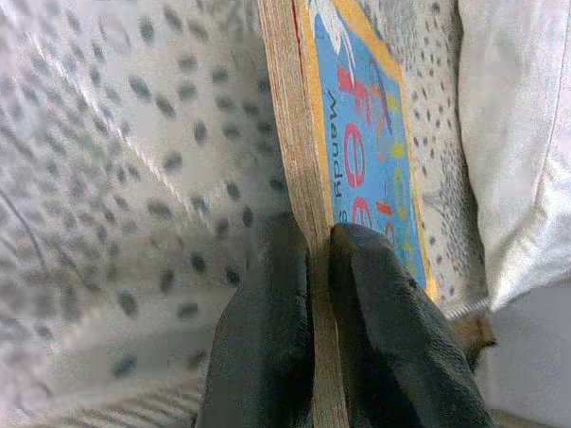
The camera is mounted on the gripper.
Input: Distance of the point at (217, 93) from the lens?
A. 267 millimeters B. 135 millimeters
Output: B.
Input: What's the depth to the point at (210, 4)?
A. 655 millimeters B. 62 millimeters C. 299 millimeters D. 137 millimeters
Output: D.
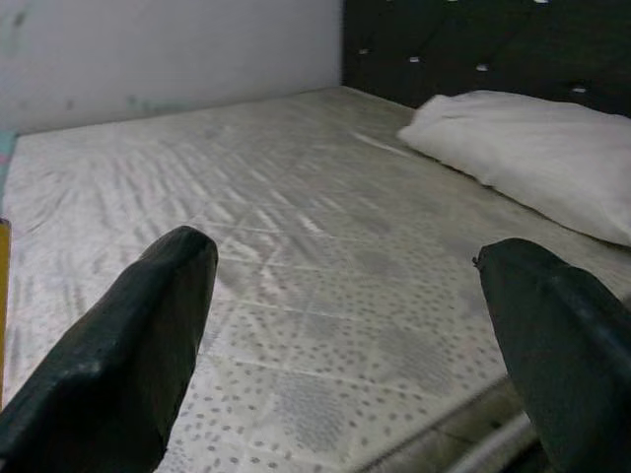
Input: Distance of the point at (60, 251) from the lens?
A. 696 millimeters B. 3205 millimeters C. 1493 millimeters
Output: A.
Input: What's the depth to the point at (315, 380)?
A. 969 millimeters B. 471 millimeters C. 229 millimeters D. 1993 millimeters
Output: B.
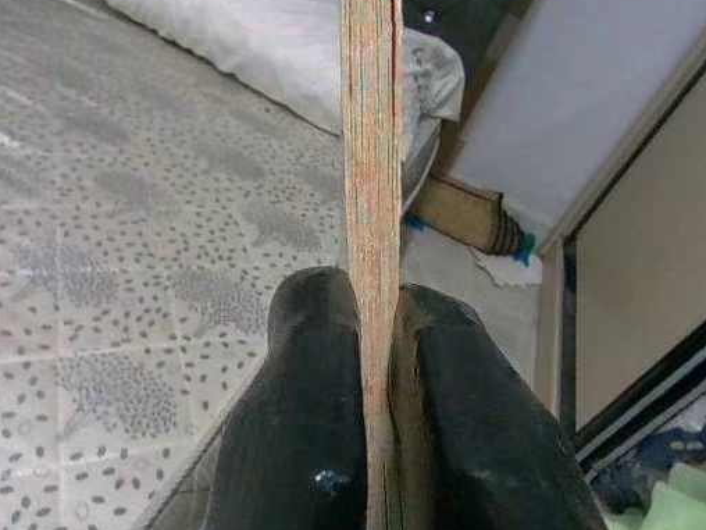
Input: Distance of the point at (60, 420) from the lens?
A. 178 millimeters B. 277 millimeters C. 115 millimeters D. 430 millimeters
Output: D.
Input: What's the depth to the point at (134, 497)?
A. 281 millimeters B. 603 millimeters C. 885 millimeters D. 412 millimeters
Output: D.
